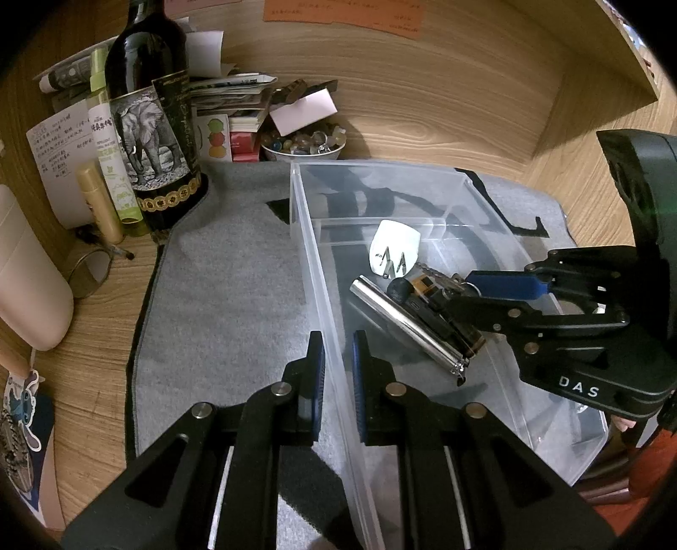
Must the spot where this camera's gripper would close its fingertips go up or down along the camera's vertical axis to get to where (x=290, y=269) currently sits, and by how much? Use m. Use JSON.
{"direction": "up", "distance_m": 0.038}

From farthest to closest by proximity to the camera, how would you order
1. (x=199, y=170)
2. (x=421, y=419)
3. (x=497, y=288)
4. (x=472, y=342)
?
(x=199, y=170)
(x=472, y=342)
(x=497, y=288)
(x=421, y=419)

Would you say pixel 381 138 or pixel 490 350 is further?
pixel 381 138

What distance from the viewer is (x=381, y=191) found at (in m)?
0.210

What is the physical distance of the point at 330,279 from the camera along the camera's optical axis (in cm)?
20.9

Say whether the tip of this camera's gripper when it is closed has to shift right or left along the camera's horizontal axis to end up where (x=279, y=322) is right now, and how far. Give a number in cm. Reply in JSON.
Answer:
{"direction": "left", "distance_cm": 4.2}

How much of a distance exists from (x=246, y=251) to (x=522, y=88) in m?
0.508

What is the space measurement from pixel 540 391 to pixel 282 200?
1.013ft

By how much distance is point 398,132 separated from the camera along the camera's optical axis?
355 millimetres

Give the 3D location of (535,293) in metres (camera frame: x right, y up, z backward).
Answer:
(0.123, -0.012, -0.128)

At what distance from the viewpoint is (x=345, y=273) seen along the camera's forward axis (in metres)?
0.214

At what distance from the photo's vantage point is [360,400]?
0.251ft

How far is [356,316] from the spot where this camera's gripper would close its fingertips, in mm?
62

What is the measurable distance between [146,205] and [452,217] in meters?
0.286

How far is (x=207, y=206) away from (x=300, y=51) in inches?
9.33

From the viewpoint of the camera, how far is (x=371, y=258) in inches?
7.81

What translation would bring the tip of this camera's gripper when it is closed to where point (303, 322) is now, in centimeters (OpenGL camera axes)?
(-2.5, 0.0, -5.3)

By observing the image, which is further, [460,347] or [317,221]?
[317,221]

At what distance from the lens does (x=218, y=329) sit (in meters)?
0.169

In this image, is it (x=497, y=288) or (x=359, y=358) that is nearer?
(x=359, y=358)

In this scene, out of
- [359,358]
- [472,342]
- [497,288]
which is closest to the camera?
[359,358]

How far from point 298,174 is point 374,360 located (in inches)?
5.03

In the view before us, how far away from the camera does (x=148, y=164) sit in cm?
14.7

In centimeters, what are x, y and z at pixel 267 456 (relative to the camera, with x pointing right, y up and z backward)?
(-1.7, -4.4, -4.9)

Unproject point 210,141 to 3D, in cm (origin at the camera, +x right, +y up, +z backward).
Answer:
(-13.3, 13.8, -22.2)

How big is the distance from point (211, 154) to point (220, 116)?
0.149 ft

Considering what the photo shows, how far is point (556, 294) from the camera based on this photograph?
0.424 feet
